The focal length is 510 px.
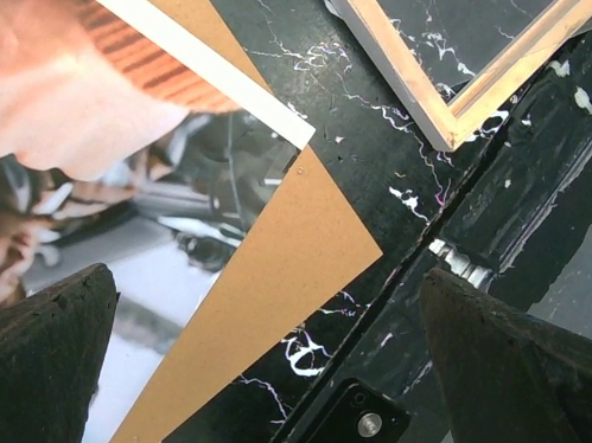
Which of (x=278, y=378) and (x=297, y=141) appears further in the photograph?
(x=278, y=378)

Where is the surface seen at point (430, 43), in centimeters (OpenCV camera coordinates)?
(9.1, -12.1, 34.8)

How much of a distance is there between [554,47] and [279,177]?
0.21 metres

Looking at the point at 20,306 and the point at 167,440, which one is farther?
the point at 167,440

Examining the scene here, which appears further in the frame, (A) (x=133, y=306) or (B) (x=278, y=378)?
(B) (x=278, y=378)

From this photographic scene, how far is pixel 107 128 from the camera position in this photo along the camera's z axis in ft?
0.94

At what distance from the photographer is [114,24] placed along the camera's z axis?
0.907 ft

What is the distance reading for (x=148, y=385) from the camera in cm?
32.8

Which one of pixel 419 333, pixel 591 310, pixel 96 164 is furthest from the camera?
pixel 591 310

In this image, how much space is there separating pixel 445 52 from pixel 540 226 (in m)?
0.16

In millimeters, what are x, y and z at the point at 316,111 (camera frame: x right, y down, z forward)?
(13, -71, 331)

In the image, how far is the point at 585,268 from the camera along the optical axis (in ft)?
1.45

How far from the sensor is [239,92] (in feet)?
1.01

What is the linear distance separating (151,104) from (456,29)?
0.697 feet

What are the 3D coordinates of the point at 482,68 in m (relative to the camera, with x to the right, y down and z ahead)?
(0.132, -0.109, 0.367)

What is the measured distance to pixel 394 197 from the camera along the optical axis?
363mm

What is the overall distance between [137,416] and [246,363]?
7.8 centimetres

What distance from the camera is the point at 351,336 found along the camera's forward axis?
1.247 feet

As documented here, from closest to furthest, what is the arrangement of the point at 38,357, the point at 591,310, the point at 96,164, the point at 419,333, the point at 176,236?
the point at 38,357 → the point at 96,164 → the point at 176,236 → the point at 419,333 → the point at 591,310

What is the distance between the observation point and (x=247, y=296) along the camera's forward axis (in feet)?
1.11

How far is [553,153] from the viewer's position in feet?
1.33

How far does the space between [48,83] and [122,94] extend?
4.0 cm
